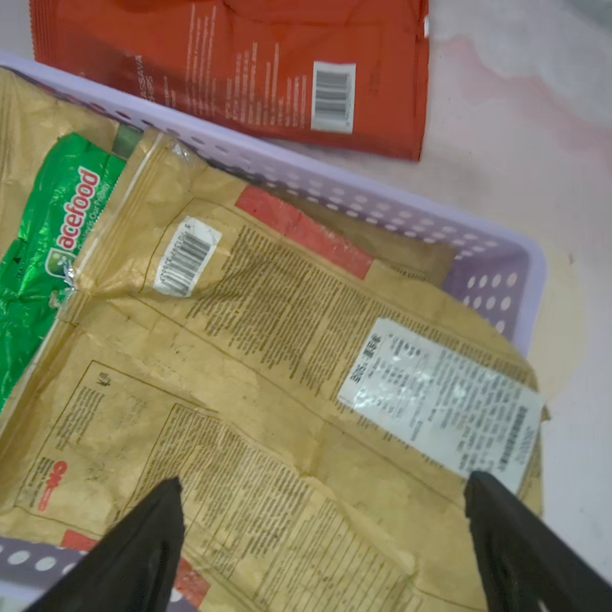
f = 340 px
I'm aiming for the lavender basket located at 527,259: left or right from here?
right
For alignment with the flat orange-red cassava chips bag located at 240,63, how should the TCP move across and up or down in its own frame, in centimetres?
6 cm left and 12 cm up
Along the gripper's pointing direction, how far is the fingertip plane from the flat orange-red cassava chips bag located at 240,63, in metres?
0.24 m
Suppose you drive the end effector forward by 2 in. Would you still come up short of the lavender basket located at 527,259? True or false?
true
